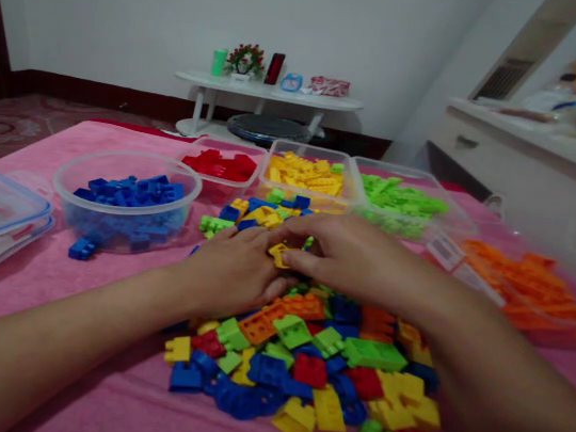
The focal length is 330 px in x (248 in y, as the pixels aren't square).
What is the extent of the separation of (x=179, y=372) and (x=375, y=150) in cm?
200.1

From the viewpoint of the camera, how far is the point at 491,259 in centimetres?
43.2

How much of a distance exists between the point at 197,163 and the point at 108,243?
207 millimetres

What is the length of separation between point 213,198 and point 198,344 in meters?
0.252

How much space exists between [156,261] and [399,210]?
37.3cm

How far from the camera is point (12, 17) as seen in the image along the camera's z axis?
1508 mm

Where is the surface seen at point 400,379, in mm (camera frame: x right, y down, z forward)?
(73, 151, 286)

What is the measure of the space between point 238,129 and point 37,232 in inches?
37.90

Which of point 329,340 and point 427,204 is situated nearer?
point 329,340

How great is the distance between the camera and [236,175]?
1.555 ft

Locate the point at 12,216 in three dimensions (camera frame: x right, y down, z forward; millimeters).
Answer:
(-275, 4, 277)

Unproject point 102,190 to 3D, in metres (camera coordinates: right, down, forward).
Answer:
(-0.222, -0.038, 0.355)

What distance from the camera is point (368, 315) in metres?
0.310

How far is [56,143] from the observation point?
0.478 meters

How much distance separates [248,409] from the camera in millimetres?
235

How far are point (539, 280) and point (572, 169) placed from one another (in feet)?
1.563

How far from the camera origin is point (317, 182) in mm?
567

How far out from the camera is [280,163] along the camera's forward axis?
605 millimetres

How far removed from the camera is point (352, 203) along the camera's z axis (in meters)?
0.503
